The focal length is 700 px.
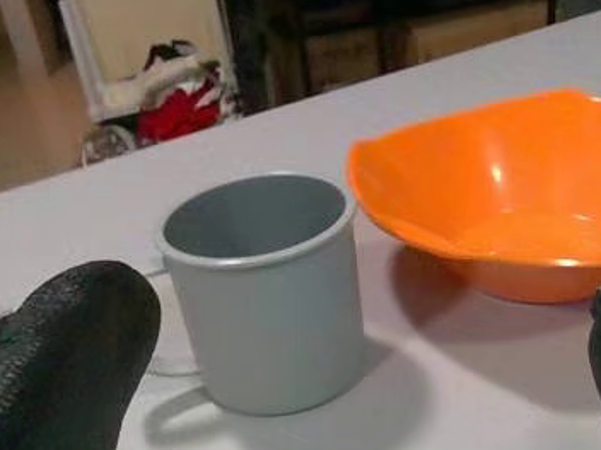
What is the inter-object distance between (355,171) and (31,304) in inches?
11.23

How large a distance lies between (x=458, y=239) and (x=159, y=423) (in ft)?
0.626

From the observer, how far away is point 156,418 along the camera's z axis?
11.75 inches

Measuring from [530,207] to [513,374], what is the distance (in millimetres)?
139

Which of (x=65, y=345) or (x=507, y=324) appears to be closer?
(x=65, y=345)

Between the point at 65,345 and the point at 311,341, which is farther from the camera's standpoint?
the point at 311,341

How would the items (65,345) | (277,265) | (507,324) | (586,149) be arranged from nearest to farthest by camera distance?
(65,345)
(277,265)
(507,324)
(586,149)

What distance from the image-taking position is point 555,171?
40.0 centimetres

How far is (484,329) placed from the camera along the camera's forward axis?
322 mm

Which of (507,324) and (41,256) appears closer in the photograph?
(507,324)

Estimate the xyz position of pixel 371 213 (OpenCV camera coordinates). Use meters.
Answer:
(0.033, -0.005, 0.319)

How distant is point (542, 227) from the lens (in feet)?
1.271

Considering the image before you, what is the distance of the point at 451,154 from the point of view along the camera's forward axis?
0.410m

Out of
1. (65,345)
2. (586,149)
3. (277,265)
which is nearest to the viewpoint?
(65,345)

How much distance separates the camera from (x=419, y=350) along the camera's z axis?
316mm

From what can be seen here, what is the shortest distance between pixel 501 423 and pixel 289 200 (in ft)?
0.430

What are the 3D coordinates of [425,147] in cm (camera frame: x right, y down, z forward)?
(7.3, -4.5, 40.4)

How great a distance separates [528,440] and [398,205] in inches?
5.76

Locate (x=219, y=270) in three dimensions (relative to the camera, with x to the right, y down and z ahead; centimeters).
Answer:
(-2.9, 1.7, 25.2)

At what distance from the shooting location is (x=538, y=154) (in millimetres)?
407

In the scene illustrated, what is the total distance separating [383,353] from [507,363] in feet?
0.182

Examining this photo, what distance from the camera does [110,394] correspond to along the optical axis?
0.083m

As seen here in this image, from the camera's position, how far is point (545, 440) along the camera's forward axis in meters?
0.259
